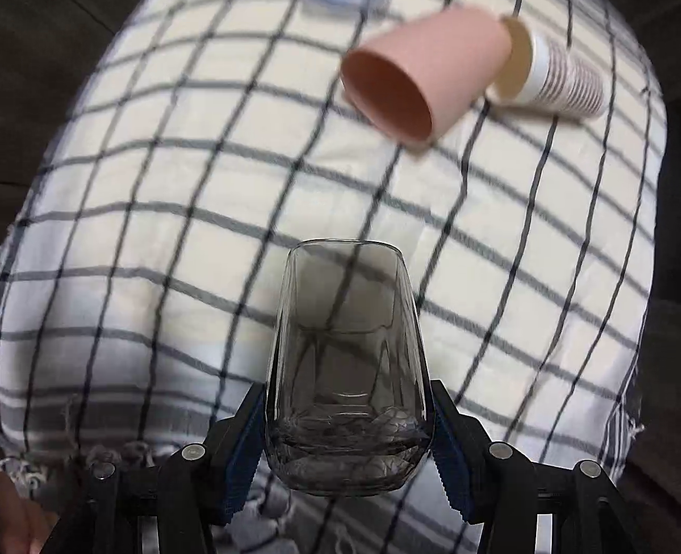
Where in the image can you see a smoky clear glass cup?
(347, 366)

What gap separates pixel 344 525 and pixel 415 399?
0.227 meters

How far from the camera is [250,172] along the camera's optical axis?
0.207 meters

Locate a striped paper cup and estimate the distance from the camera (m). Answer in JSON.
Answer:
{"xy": [556, 72], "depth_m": 0.141}

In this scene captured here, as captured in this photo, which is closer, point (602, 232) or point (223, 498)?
point (223, 498)

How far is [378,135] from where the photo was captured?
20.4 cm

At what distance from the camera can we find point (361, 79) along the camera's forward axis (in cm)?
17.7

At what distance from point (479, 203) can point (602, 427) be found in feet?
0.787

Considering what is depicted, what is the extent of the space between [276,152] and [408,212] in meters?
0.098

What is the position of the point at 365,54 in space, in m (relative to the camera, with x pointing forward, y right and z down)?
(0.146, 0.013, -0.123)

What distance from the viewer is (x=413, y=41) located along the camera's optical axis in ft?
0.441

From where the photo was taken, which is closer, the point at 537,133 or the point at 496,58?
the point at 496,58

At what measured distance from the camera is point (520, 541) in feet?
0.119

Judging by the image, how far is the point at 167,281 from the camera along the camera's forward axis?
21.1 centimetres

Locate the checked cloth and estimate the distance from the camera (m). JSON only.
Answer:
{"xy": [158, 239], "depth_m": 0.210}

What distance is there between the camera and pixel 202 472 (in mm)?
63

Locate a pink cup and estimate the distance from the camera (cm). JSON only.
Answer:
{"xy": [419, 72], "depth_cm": 13.4}

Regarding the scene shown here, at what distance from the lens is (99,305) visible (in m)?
0.210

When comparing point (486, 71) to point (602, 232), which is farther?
point (602, 232)

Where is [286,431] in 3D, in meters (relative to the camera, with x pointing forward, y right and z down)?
(0.087, -0.016, 0.045)

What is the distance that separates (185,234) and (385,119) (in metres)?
0.158
